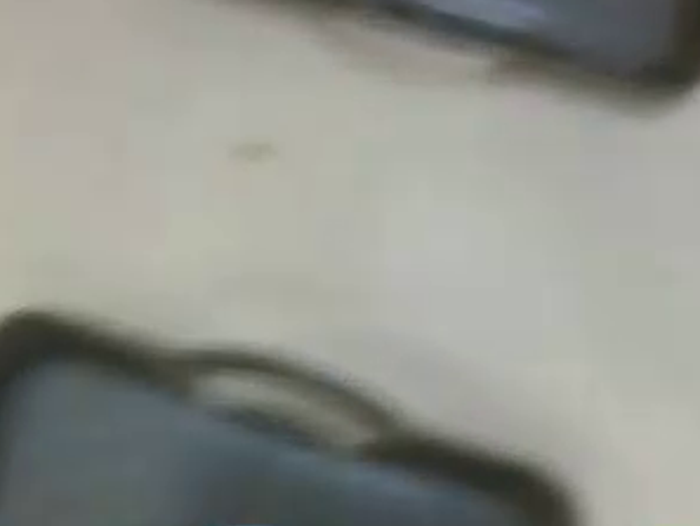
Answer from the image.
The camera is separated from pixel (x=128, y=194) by 15.7 inches.
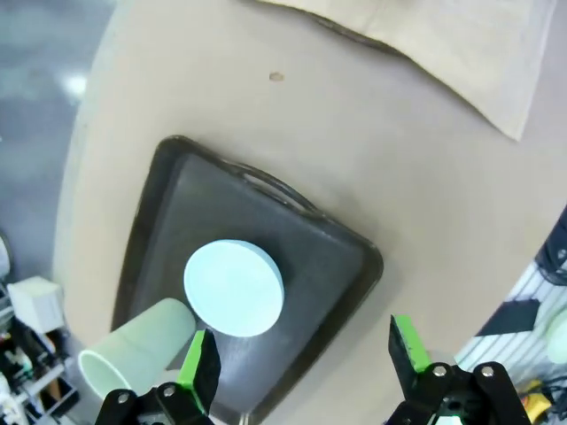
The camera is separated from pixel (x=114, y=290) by 18.4 inches.
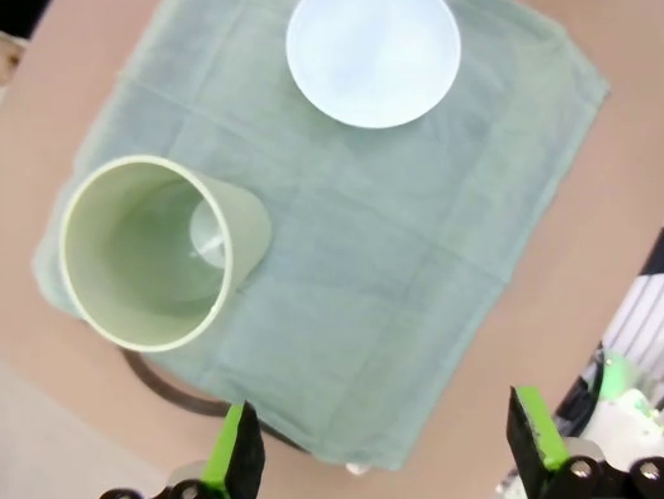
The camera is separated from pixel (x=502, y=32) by 12.4 inches.
